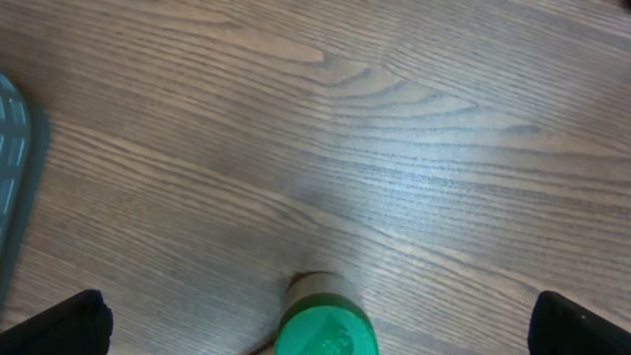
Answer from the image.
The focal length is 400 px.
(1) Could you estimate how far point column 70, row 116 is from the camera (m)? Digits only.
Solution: 0.326
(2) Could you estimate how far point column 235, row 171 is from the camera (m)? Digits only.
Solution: 0.327
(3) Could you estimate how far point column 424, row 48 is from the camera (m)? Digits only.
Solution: 0.328
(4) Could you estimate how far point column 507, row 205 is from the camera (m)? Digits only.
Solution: 0.330
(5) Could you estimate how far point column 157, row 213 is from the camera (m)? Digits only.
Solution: 0.327
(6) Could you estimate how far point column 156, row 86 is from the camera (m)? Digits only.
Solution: 0.326
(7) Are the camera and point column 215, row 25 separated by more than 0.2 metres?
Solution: yes
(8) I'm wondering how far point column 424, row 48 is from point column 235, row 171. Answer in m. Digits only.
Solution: 0.185
